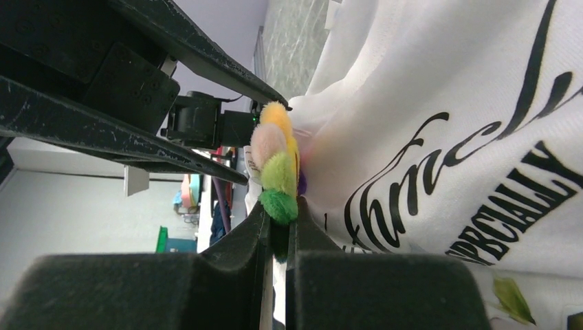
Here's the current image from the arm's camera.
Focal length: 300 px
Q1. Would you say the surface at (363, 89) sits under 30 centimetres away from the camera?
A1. yes

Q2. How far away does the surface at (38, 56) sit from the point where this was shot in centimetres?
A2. roughly 12.8 centimetres

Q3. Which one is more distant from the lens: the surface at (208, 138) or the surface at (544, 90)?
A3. the surface at (208, 138)

